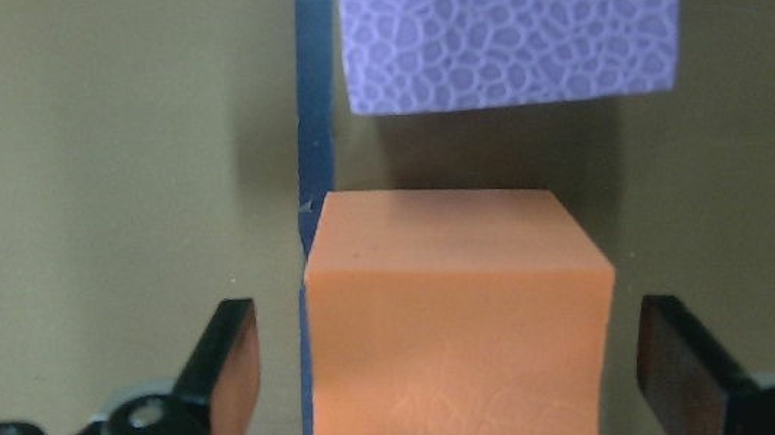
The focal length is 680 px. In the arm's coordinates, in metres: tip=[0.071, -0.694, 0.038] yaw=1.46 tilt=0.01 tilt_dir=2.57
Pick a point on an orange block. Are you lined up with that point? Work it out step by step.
Orange block: at (452, 314)
Spot straight below the gripper: (447, 317)
Gap right in the picture ≈ 0.000 m
Gap up in the picture ≈ 0.011 m
Picture right, in the arm's axes = (cos(yaw), sin(yaw)) = (cos(1.46), sin(1.46)) = (0.111, 0.994)
Picture up, in the arm's axes = (-sin(yaw), cos(yaw)) = (-0.994, 0.111)
Move = gap right · picture right + gap up · picture up = 0.000 · (0.111, 0.994) + 0.011 · (-0.994, 0.111) = (-0.011, 0.001) m
Target = tip + move = (0.071, -0.694) + (-0.011, 0.001) = (0.060, -0.693) m
Length of the move = √((-0.011)² + 0.001²) = 0.011 m
Lined up (within 0.02 m)? 0.011 < 0.02, so yes
